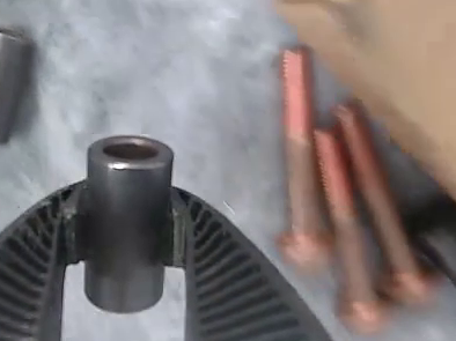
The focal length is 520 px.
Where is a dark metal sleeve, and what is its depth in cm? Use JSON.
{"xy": [129, 173], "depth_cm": 10.9}
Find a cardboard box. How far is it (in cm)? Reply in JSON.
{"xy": [427, 35], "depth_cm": 17.2}
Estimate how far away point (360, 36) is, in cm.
16.9
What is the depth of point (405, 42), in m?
0.171
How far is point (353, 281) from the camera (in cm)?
18.1
